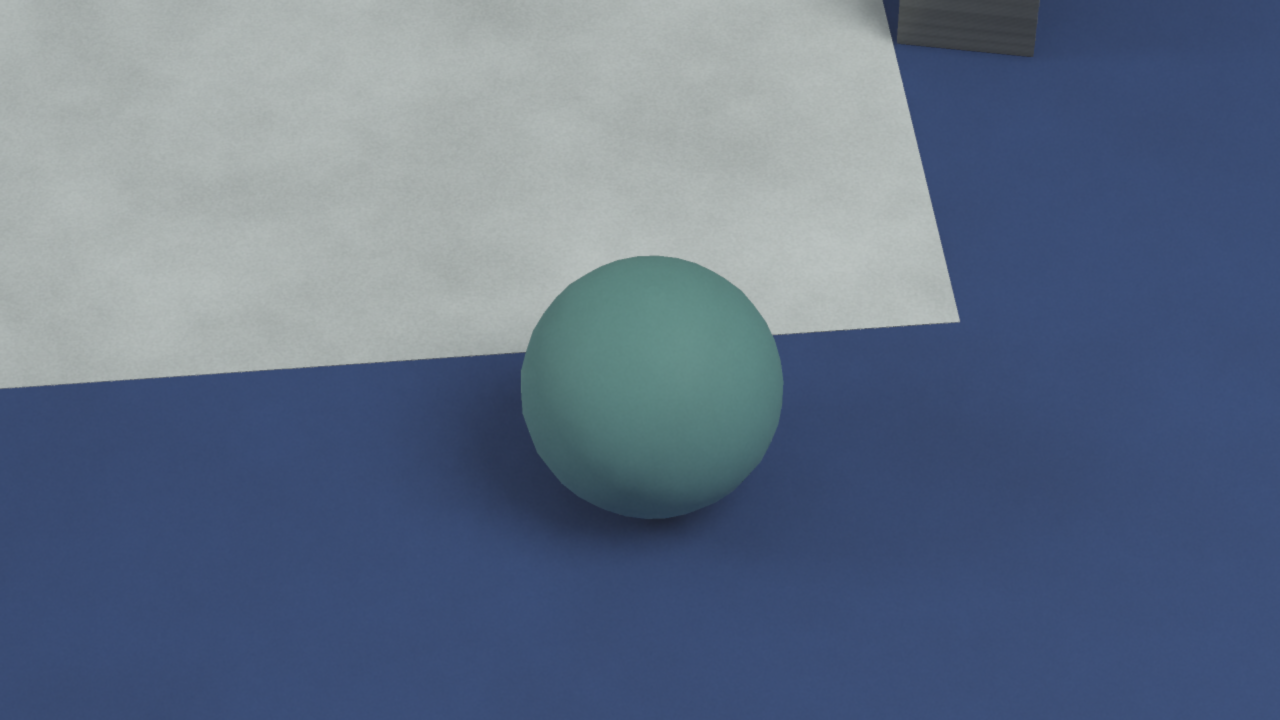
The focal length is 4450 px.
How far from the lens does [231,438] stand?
0.992m

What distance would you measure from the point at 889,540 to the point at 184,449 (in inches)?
6.21

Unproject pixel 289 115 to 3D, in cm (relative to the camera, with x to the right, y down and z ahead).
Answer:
(-8.4, -5.9, 107.1)

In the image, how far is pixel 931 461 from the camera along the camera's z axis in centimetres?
99.0

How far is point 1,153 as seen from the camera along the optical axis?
1059 millimetres

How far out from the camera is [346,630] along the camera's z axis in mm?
951

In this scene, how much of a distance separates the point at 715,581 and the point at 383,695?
0.078 meters

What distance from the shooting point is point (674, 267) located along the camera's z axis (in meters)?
0.954

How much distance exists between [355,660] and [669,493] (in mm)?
75

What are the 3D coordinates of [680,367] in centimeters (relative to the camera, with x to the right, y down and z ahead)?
(0.9, 0.2, 93.7)

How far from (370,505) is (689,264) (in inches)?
3.52

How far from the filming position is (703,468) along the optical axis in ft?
3.099

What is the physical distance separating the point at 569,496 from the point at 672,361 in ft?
0.187

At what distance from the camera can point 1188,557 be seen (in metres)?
0.969

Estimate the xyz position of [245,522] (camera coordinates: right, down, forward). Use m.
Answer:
(-0.086, 0.036, 0.973)

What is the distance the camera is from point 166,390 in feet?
3.289

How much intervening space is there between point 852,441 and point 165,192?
179mm

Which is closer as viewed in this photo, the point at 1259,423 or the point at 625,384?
the point at 625,384

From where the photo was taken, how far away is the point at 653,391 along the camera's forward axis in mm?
936
